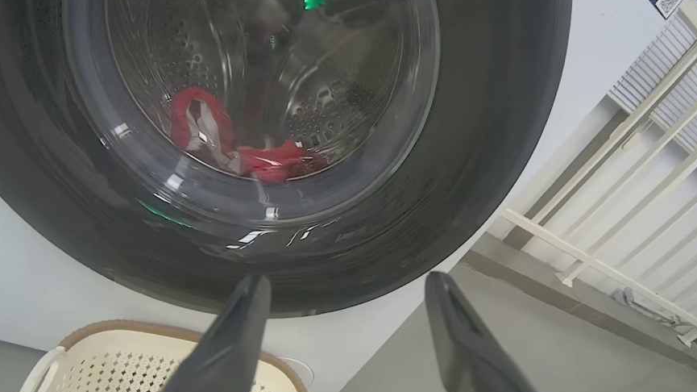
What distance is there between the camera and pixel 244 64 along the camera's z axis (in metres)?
0.44

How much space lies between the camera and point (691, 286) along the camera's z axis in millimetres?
1860

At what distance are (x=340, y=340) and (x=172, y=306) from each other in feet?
0.74

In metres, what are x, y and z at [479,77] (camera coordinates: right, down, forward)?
(0.108, -0.096, 0.339)

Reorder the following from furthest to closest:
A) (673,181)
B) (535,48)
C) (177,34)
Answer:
(673,181) → (177,34) → (535,48)

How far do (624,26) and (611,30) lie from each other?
0.46 inches

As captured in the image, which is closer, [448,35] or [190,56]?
[448,35]

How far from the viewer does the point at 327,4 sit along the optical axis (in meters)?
0.39

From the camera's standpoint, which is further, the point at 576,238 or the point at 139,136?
the point at 576,238

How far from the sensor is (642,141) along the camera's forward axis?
1495 mm

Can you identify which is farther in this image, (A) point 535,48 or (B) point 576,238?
(B) point 576,238

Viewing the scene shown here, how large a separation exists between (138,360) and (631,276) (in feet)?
6.79

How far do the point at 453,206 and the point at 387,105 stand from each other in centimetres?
12.5

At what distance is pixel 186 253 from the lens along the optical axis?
0.39 m

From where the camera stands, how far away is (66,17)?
0.33 m

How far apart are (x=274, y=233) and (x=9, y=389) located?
39.6cm

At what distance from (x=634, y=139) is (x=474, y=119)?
1.50 m

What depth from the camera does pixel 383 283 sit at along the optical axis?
41.8 cm

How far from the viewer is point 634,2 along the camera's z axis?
0.36m

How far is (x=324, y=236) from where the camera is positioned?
0.41 m

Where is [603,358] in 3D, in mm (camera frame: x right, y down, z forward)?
(1058, 671, 1531)

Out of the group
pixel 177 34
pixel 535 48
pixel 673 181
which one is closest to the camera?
pixel 535 48

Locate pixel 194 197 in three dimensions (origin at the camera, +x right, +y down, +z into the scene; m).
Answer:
(-0.164, 0.003, 0.418)
